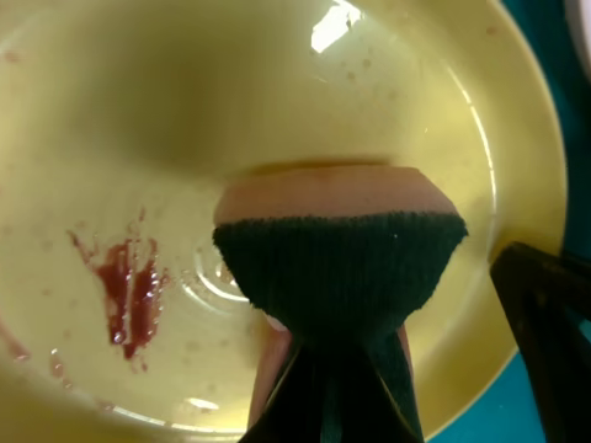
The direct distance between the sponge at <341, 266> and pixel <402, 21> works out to 0.070 meters.
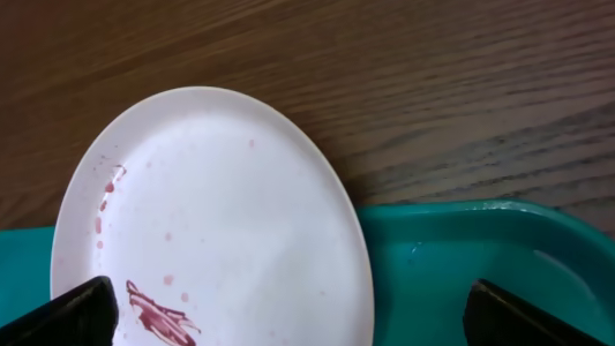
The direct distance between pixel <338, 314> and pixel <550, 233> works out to 0.087 meters.
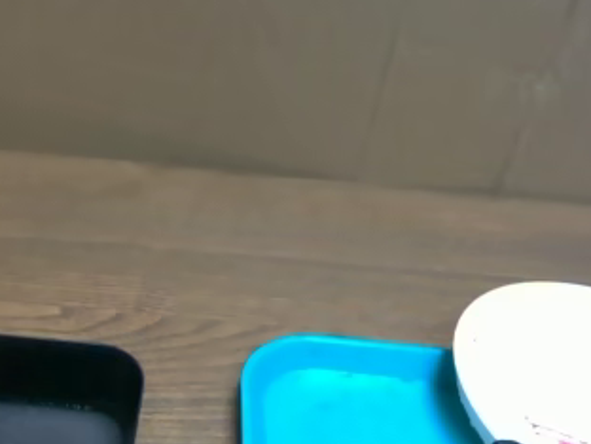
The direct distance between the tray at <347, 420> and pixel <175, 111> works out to 0.356 meters.
